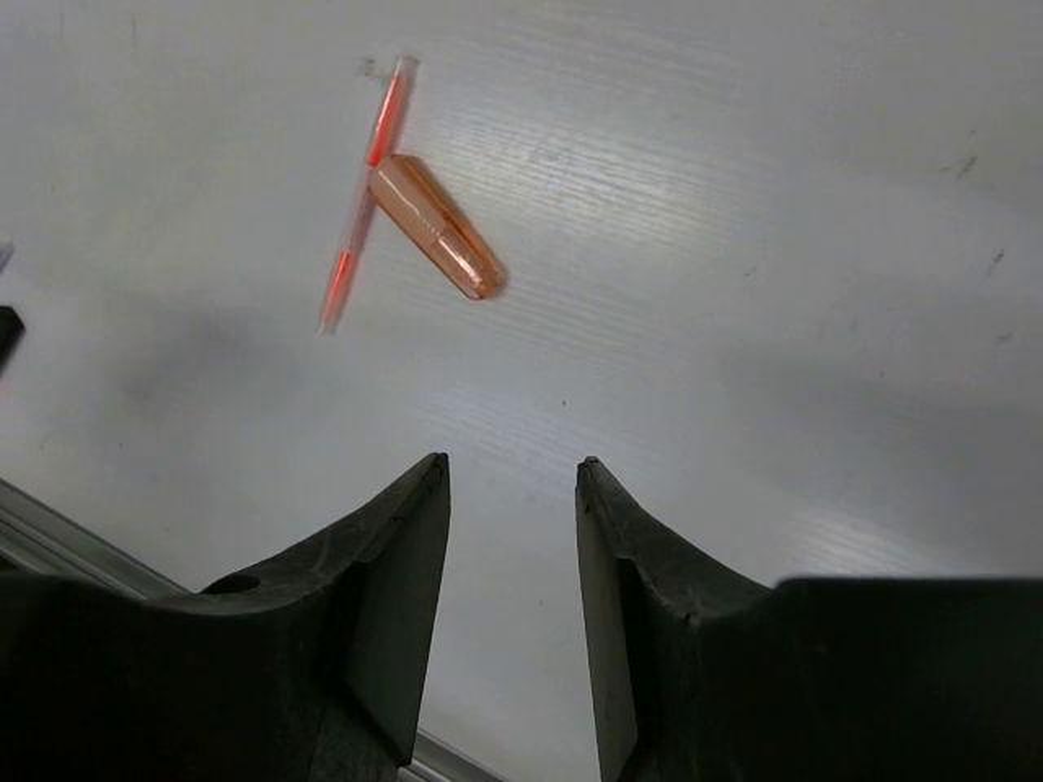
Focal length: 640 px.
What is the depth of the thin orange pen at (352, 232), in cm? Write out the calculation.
Physical size ~ 15.4 cm
Edge pixels: (322, 331), (408, 57)
Apparent size = sqrt((408 - 322)**2 + (331 - 57)**2) = 287 px
Depth = focal length * physical size / apparent size = 640 * 15.4 / 287 = 34.3 cm
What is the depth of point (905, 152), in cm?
23.8
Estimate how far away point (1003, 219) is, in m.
0.231
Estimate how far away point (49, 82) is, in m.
0.410
